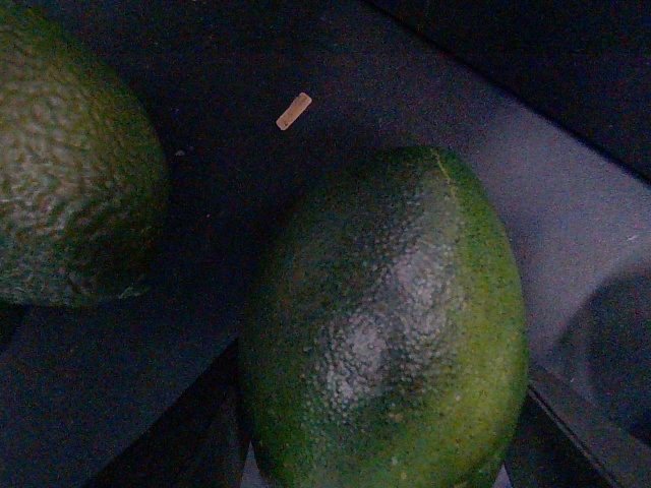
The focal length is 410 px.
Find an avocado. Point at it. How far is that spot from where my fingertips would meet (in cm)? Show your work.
Where the fingertips would meet: pixel (357, 339), depth ≈ 10.0 cm
Avocado: pixel (386, 325), depth ≈ 6.3 cm
Forward = object depth - fingertip depth = 6.3 - 10.0 = -3.7 cm
Right of the fingertips ≈ 0.1 cm
Down from the fingertips ≈ -1.1 cm
Straight-line distance = √(forward² + right² + down²) = √((-3.7)² + 0.1² + (-1.1)²) = 3.9 cm
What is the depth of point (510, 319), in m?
0.07
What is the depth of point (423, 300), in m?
0.06
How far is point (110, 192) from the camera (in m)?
0.09
